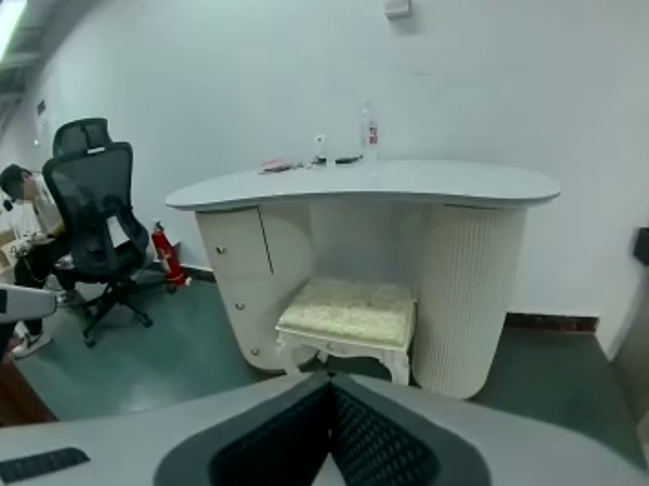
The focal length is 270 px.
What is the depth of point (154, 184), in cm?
157.9
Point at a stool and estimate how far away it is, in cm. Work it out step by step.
Position in the image: (349, 315)
Edge pixels: (286, 306), (413, 338)
Apparent size = sqrt((413 - 286)**2 + (338 - 306)**2) = 131 px
Physical size ~ 35.3 cm
Depth = focal length * physical size / apparent size = 270 * 35.3 / 131 = 72.8 cm
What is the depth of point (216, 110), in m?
1.200
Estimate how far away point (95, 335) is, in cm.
130.3
